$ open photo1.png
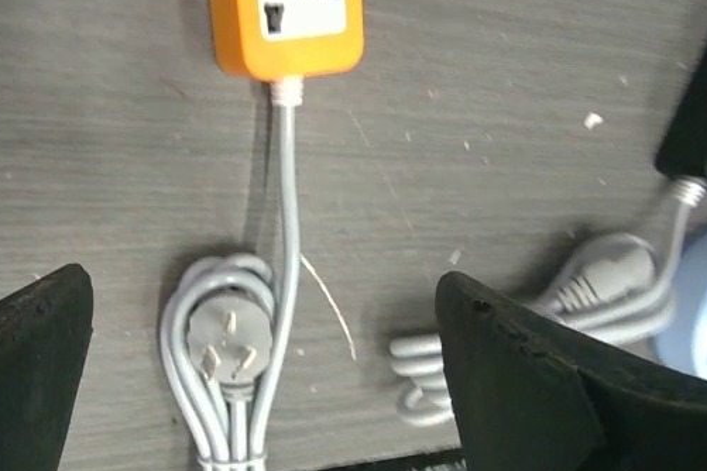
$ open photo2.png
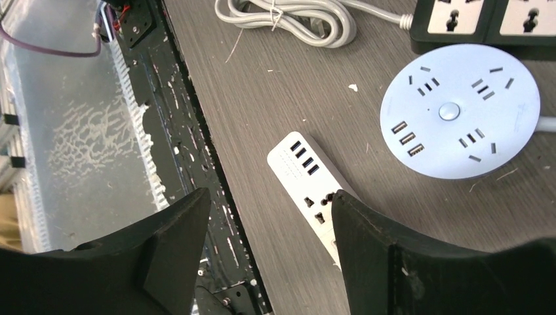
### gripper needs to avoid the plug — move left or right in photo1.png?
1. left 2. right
2

